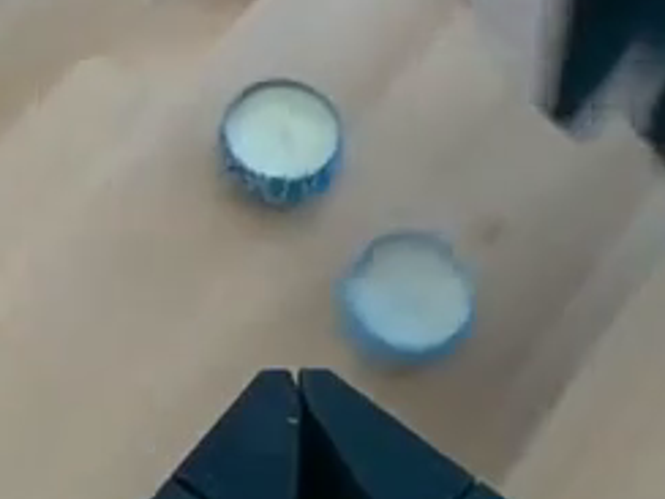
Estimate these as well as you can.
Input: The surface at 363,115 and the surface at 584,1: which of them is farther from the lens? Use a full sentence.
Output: Of the surface at 363,115 and the surface at 584,1, the more remote from the camera is the surface at 363,115.
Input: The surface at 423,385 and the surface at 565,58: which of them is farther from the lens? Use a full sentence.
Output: Of the surface at 423,385 and the surface at 565,58, the more remote from the camera is the surface at 423,385.
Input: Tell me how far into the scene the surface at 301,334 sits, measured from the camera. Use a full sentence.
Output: The range from the camera to the surface at 301,334 is 43.6 centimetres.
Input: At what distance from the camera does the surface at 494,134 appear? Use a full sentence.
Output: The surface at 494,134 lies at roughly 49.5 centimetres from the camera.
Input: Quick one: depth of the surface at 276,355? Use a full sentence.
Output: Along the camera's viewing axis, the surface at 276,355 is 43.0 centimetres out.
